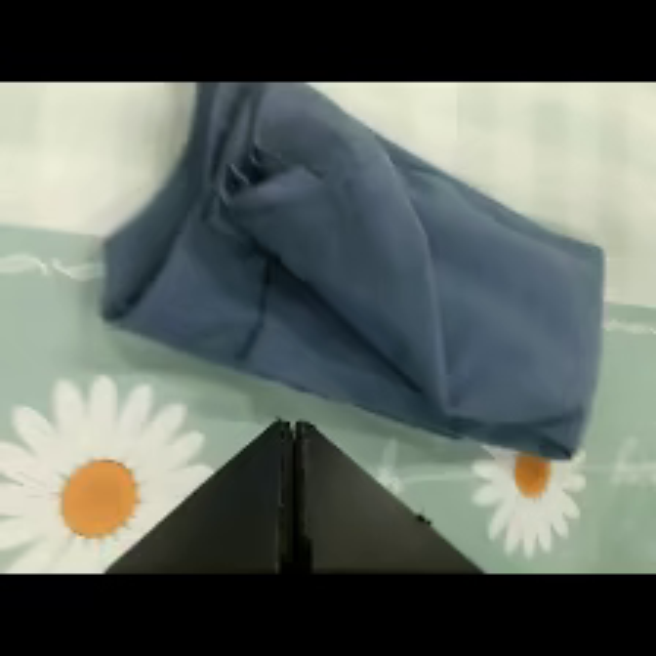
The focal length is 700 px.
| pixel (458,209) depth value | 45 centimetres. |
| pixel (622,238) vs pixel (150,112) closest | Pixel (150,112). |
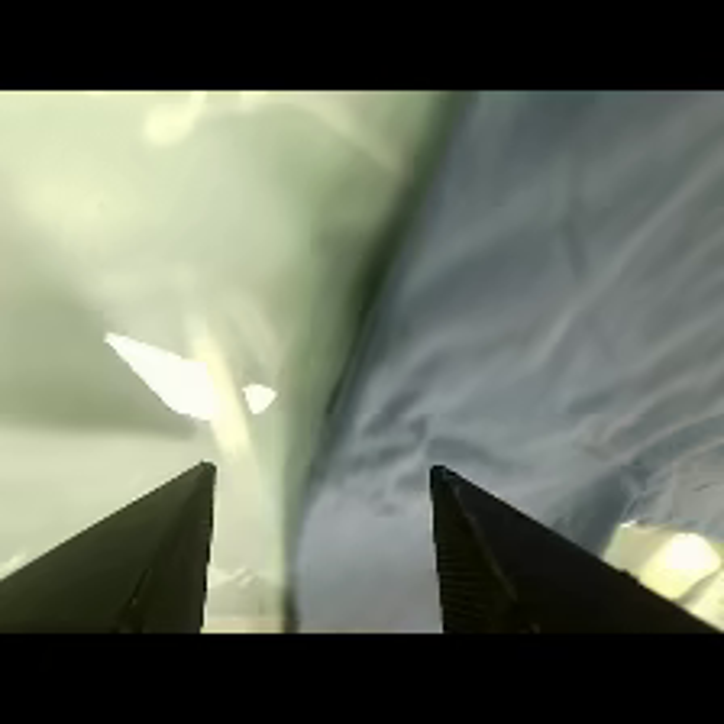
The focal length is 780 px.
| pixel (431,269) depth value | 18 centimetres. |
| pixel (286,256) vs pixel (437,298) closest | Pixel (286,256). |
